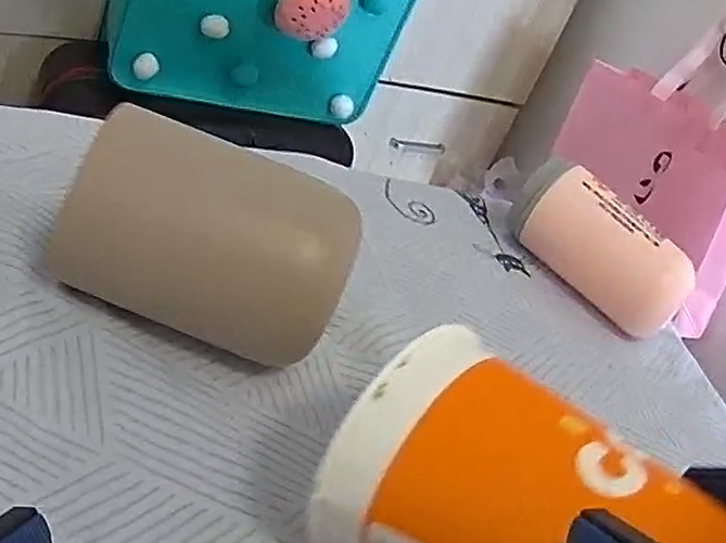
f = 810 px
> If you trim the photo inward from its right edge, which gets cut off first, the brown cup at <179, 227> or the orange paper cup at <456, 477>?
The orange paper cup.
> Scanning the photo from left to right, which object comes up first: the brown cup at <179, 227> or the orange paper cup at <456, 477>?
The brown cup.
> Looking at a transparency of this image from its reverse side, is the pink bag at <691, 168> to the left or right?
Left.
